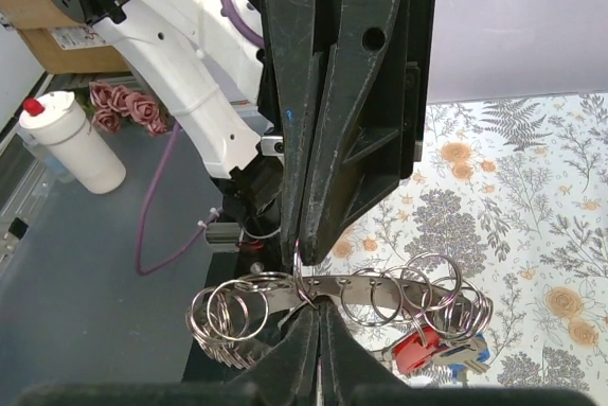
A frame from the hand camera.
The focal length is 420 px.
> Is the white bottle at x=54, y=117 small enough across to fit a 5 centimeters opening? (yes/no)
No
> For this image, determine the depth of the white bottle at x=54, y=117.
~62.2 centimeters
